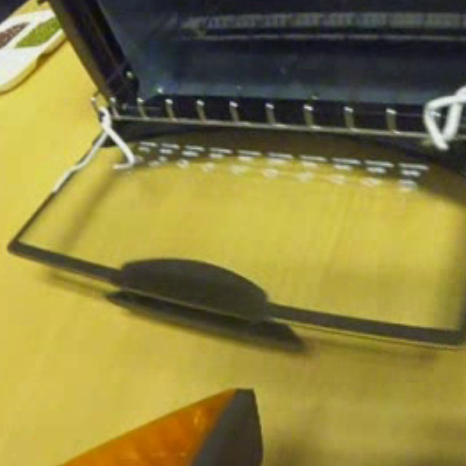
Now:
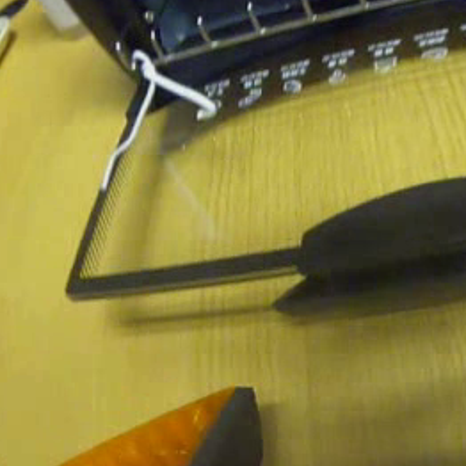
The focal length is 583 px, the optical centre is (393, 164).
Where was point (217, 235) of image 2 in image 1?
[115, 247]
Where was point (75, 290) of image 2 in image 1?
[14, 250]
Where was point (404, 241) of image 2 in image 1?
[162, 289]
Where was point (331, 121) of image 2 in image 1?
[221, 190]
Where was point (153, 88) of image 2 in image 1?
[107, 131]
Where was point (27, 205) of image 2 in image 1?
[31, 176]
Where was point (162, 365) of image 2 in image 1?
[53, 308]
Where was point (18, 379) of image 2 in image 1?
out of view
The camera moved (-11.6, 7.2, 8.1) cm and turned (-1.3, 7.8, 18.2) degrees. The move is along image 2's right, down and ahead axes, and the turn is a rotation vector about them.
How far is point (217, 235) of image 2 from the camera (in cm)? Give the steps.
Same point in image 1: (115, 247)
Lens distortion: too large to triangulate
Depth by eye ≈ 22.2 cm
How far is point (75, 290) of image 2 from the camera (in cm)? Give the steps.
Same point in image 1: (14, 250)
Lens distortion: too large to triangulate
Depth by eye ≈ 16.8 cm
